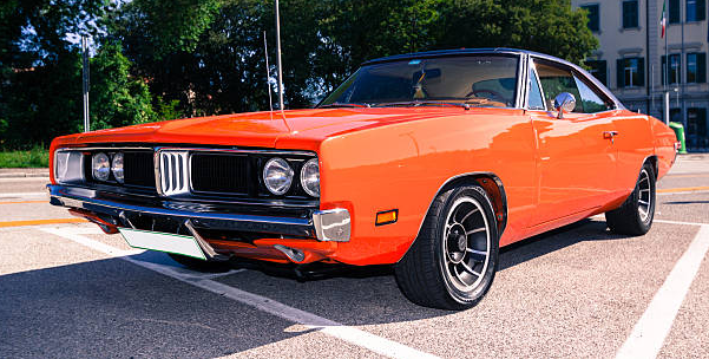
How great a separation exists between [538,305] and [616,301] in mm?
473

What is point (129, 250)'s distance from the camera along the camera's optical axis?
5470 mm

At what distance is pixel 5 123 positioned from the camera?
78.1 feet

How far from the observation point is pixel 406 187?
9.78ft

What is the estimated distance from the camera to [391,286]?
4.13 meters

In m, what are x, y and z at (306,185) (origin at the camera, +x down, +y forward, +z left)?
(0.03, 2.79, 0.21)

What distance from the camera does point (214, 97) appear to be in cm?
4631

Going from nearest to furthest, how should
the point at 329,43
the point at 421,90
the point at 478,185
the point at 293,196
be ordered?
the point at 293,196
the point at 478,185
the point at 421,90
the point at 329,43

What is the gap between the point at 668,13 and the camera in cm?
4094

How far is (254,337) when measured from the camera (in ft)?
10.1

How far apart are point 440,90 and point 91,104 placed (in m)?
24.1

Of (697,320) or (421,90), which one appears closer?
(697,320)

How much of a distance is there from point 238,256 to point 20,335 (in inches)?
45.5

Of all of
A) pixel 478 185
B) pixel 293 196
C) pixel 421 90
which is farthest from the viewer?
pixel 421 90

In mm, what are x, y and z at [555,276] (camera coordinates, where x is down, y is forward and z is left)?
(662, 4286, -1365)

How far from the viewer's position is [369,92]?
4.60m

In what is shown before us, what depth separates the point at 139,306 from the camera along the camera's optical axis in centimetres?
366

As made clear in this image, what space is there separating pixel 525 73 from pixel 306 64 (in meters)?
38.0

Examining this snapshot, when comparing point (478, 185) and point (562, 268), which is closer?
point (478, 185)

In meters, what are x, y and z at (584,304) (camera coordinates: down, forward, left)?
(0.71, 3.60, -1.31)

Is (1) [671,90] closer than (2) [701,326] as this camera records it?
No

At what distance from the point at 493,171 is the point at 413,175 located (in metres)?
0.75

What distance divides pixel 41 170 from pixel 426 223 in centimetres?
1933
